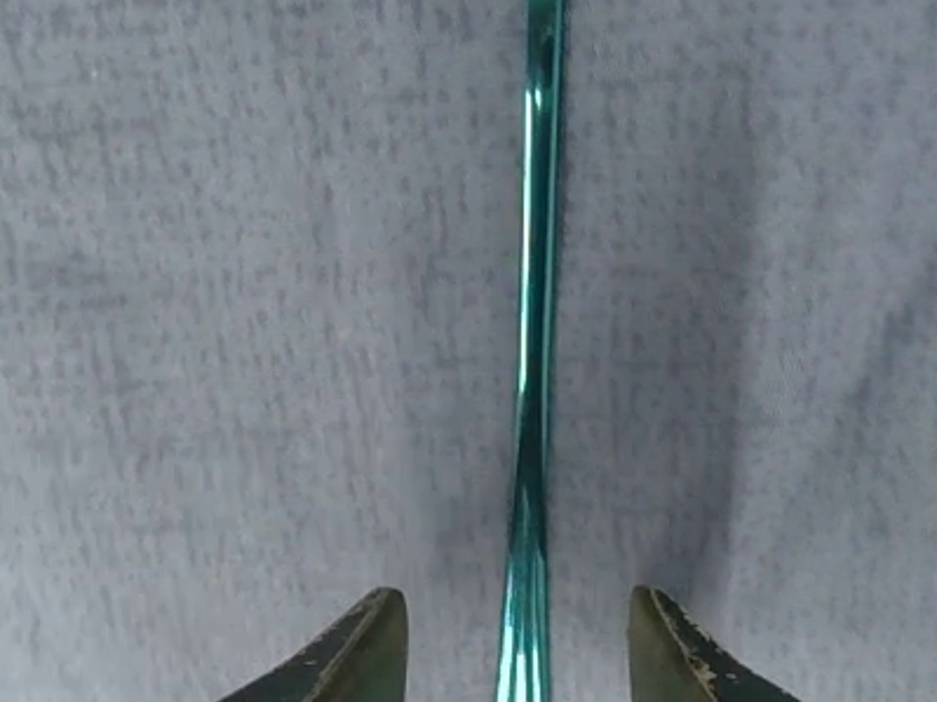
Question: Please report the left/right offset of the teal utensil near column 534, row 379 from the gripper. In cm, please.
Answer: 0.3 to the right

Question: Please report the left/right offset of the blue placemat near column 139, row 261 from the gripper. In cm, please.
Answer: 5.6 to the left

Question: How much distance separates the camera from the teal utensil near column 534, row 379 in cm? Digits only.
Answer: 13.8

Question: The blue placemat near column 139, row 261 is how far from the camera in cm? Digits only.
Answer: 13.7

